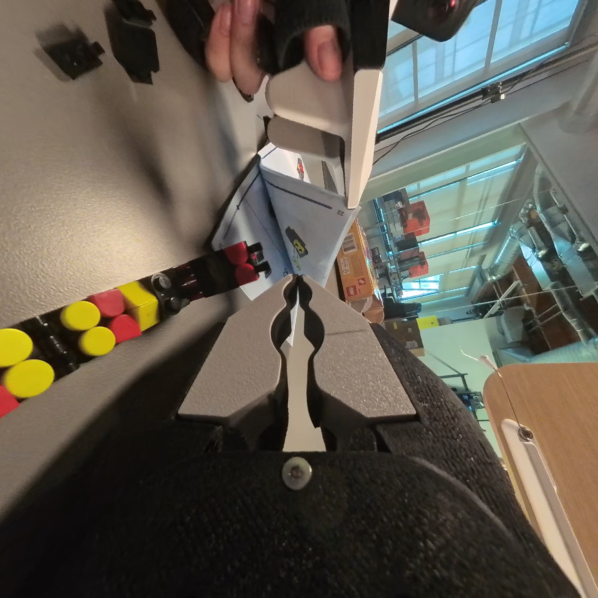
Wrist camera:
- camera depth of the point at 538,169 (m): 2.989
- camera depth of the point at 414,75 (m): 2.594
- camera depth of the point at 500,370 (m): 0.296
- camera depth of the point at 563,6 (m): 2.193
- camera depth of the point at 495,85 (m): 0.621
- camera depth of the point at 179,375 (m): 0.076
